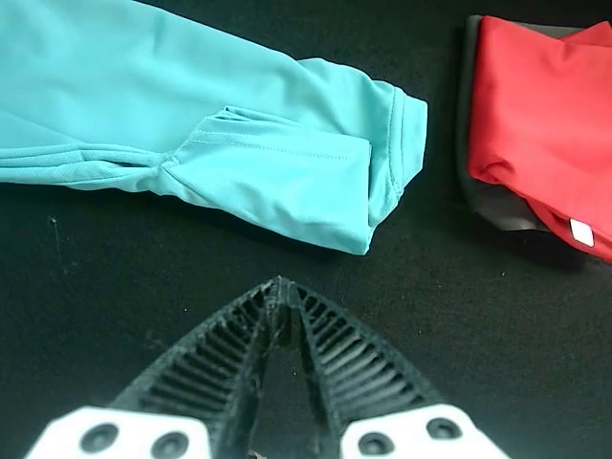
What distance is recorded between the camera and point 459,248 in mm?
324

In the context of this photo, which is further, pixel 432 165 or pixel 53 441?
pixel 432 165

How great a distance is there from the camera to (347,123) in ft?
0.940

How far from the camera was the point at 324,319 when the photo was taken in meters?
0.112

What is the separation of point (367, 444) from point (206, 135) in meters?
0.225

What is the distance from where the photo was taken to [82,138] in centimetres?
27.6

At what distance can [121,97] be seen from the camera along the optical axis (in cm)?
28.3

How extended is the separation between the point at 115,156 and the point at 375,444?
0.234 meters

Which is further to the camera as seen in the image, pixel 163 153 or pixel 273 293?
pixel 163 153

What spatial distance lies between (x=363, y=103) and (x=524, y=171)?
0.106 meters

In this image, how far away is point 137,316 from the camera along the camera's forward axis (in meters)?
0.283

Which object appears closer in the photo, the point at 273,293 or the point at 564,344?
the point at 273,293

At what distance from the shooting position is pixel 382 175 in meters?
0.273

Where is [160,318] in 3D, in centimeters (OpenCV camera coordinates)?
(-9.2, 6.3, 28.5)

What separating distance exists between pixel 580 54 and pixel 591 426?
0.275m

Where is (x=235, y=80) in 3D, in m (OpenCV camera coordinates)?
(-0.043, -0.095, 0.291)

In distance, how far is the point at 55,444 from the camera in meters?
0.070

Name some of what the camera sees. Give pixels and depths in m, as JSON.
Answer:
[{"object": "red shirt", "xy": [545, 115], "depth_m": 0.271}]
